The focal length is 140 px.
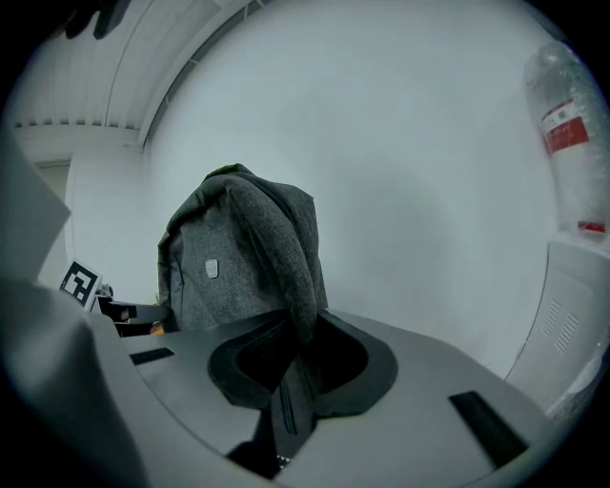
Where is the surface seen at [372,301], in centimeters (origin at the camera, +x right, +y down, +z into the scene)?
(18.9, 17.7, 37.8)

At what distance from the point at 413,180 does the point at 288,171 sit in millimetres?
351

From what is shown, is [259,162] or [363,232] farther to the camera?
[259,162]

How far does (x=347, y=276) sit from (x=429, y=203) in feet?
0.950

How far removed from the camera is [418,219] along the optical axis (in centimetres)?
29.9

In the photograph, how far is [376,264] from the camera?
0.360m

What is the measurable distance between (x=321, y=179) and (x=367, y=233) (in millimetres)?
192

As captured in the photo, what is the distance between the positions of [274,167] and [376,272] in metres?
0.451

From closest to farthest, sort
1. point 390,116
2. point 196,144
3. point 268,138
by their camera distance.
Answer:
1. point 390,116
2. point 268,138
3. point 196,144

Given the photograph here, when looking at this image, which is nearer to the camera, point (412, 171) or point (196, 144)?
point (412, 171)

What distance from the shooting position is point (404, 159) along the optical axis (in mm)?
288

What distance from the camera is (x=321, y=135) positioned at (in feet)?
1.186

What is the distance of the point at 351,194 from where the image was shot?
36.0cm

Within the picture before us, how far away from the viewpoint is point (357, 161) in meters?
0.337

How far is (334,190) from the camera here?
0.377m

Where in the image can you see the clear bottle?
(566, 123)

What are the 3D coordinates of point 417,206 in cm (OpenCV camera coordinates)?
(26.9, -8.4, 29.5)

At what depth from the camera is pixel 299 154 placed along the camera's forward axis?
398 millimetres
